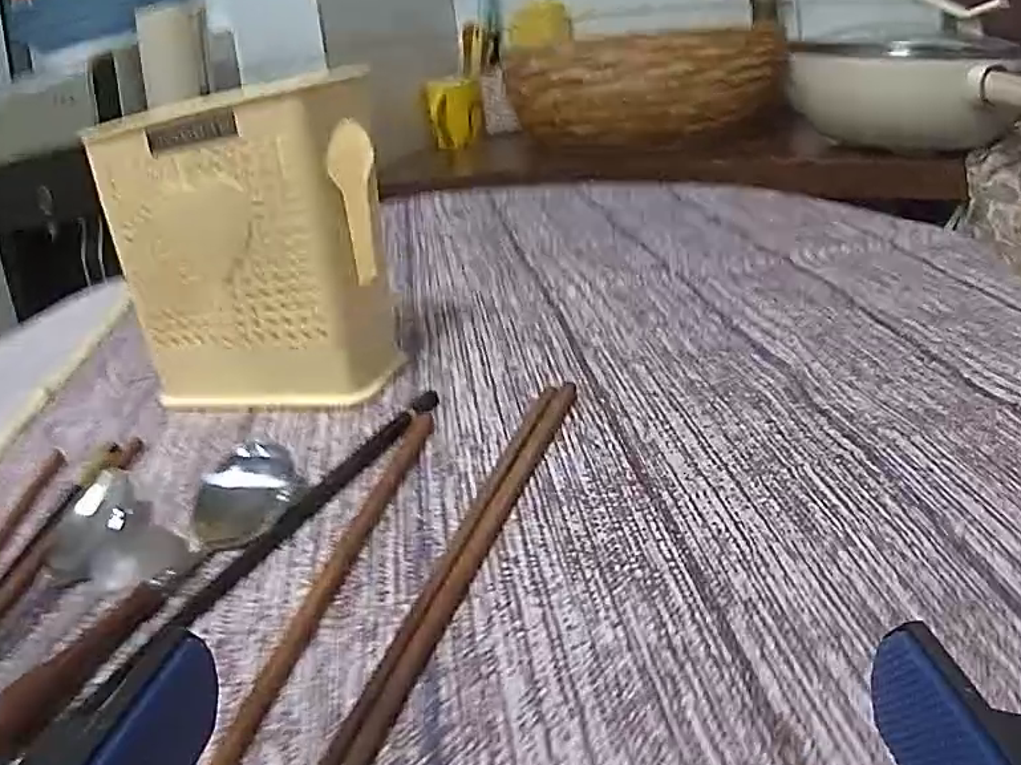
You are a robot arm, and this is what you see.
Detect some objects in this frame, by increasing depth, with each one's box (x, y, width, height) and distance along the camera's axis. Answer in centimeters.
1. cream plastic utensil holder: [82, 69, 320, 339]; 35.4 cm
2. wicker basket: [503, 27, 284, 118]; 87.9 cm
3. yellow mug: [424, 78, 59, 73]; 123.0 cm

